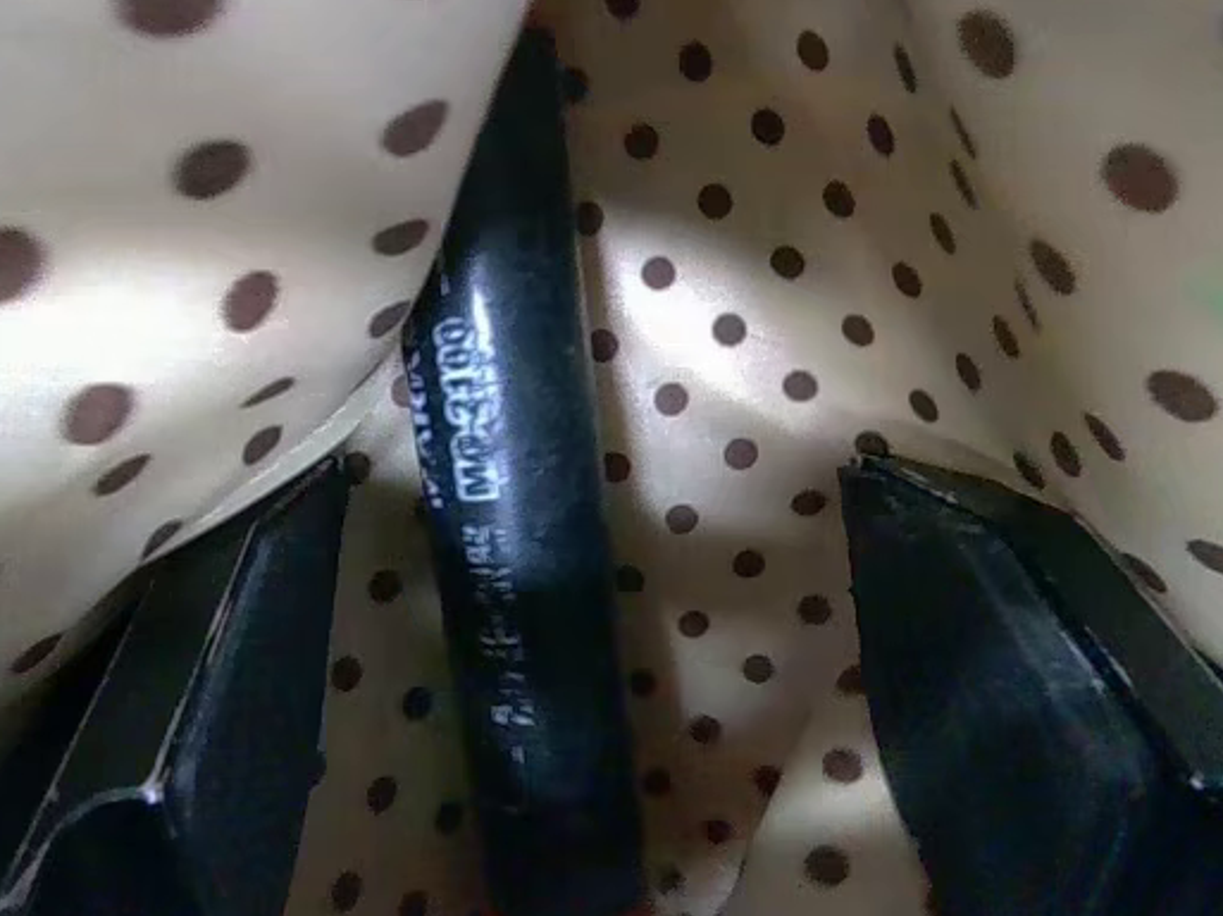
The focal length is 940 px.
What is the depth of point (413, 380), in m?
0.09
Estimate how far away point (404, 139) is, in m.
0.06
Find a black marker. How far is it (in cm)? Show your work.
Location: (518, 547)
Edge pixels: (427, 521), (603, 500)
Apparent size = √((603 − 427)² + (521 − 500)²) = 177 px
Real size ≈ 1.8 cm
Distance = focal length × real size / apparent size = 940 × 1.8 / 177 = 9.6 cm
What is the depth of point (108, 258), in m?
0.06
